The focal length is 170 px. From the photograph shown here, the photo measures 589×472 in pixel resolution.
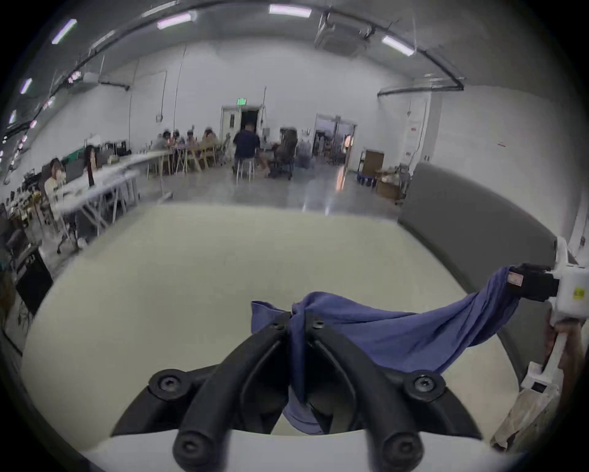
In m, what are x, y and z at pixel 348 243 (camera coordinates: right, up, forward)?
(0.272, -0.034, 0.853)

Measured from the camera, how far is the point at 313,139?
6.066 meters

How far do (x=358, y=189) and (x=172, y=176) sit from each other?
4.877m

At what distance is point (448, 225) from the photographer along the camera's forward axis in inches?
29.44

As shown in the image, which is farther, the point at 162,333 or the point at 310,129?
the point at 310,129

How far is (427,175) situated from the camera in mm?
902

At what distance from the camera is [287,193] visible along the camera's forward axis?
3.090 meters

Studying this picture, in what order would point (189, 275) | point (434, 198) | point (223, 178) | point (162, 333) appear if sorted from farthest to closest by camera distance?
1. point (223, 178)
2. point (434, 198)
3. point (189, 275)
4. point (162, 333)

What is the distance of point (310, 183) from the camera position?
13.366 ft

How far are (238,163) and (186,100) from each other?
453.3 cm

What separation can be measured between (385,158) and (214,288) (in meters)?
8.413

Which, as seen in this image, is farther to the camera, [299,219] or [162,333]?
[299,219]

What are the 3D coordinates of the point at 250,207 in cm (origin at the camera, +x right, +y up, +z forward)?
(-28.3, 18.1, 107.5)

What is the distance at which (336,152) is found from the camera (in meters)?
6.464

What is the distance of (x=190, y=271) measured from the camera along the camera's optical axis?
0.540 metres

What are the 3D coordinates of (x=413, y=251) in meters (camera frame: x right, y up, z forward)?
(0.686, -0.089, 0.861)

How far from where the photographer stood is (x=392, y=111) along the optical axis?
18.093ft

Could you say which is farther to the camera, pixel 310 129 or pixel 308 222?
pixel 310 129

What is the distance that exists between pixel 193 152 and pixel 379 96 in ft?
23.834

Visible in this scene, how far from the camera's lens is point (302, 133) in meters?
5.869

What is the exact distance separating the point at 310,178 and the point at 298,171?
30.38 inches

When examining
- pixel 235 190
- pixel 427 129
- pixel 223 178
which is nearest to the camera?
pixel 235 190

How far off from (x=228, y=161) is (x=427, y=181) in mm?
5792
